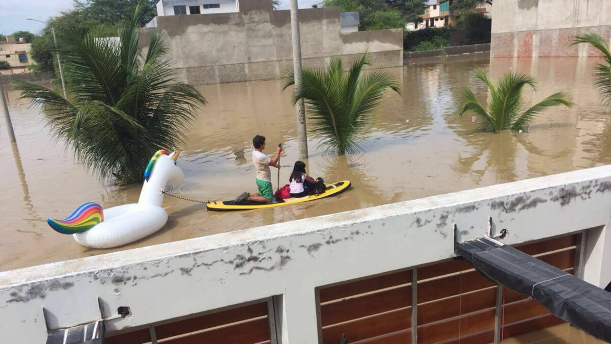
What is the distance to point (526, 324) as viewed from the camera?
4770mm

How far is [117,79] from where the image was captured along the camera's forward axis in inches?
344

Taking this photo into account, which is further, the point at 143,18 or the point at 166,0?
the point at 143,18

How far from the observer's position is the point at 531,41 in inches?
1308

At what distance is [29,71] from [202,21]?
36838mm

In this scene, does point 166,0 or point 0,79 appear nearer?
point 0,79

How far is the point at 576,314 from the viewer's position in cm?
289

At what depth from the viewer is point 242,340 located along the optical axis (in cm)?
378

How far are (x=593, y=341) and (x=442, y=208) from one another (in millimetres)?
2577

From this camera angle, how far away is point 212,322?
365 cm

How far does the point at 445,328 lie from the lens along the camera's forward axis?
4406 millimetres

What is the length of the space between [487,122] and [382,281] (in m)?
9.31

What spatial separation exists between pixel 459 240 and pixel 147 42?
27.9 metres

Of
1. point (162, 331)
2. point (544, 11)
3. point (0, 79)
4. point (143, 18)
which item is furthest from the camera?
point (143, 18)

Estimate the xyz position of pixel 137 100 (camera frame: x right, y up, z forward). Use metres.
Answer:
(-3.31, 1.42, 8.73)

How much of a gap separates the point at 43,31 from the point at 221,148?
18.4 feet

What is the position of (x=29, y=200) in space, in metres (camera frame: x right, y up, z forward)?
(-5.56, -0.57, 8.91)

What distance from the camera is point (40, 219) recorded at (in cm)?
771

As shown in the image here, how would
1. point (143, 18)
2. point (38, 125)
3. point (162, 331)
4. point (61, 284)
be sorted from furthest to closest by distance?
1. point (143, 18)
2. point (38, 125)
3. point (162, 331)
4. point (61, 284)

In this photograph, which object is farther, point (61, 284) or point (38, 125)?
point (38, 125)

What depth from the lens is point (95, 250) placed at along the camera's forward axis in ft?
20.4

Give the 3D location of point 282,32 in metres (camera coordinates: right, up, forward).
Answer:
(-1.63, 9.79, 31.02)

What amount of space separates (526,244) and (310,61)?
95.1 ft
